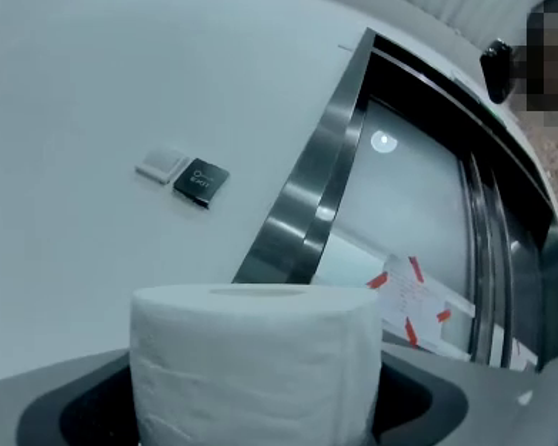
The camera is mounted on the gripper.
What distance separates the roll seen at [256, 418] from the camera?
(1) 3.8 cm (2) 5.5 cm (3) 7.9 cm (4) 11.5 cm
(2)
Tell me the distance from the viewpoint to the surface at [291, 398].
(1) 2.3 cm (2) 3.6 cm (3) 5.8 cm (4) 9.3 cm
(3)
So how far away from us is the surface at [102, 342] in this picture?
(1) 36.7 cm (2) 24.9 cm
(2)
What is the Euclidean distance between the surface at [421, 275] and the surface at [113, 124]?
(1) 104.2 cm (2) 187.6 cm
(1)
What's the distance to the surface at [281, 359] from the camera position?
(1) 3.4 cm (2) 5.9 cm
(2)
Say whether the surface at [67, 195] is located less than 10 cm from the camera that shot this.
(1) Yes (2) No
(2)
